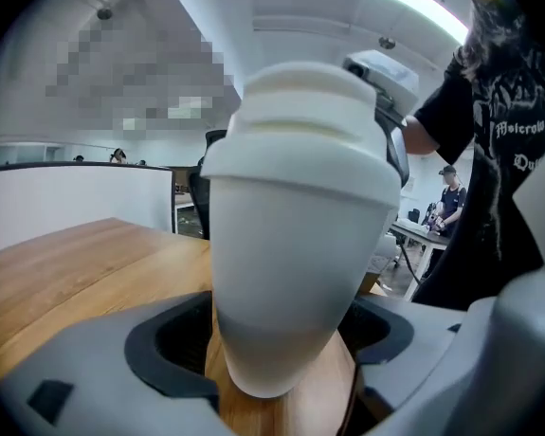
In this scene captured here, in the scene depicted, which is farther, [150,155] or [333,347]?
[150,155]

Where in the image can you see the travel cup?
[286,265]

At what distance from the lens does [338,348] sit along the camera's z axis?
0.127m

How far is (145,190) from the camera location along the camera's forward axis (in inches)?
26.41

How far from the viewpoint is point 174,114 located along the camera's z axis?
3.274 metres

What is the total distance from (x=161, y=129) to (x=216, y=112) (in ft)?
6.440

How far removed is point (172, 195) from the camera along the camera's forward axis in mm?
900

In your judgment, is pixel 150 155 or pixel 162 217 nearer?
pixel 162 217

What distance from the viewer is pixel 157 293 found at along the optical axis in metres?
0.178

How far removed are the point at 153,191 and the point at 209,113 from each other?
452.3 centimetres

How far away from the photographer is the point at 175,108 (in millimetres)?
2959

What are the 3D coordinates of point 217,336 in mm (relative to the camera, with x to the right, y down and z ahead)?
(-68, 144, 137)

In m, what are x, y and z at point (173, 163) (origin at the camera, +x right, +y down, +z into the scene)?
(-3.298, -1.842, 4.133)

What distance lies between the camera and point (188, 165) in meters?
4.257

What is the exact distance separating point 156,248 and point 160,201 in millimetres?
671

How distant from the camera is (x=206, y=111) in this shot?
361.5 centimetres

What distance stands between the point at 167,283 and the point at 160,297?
3.5 cm
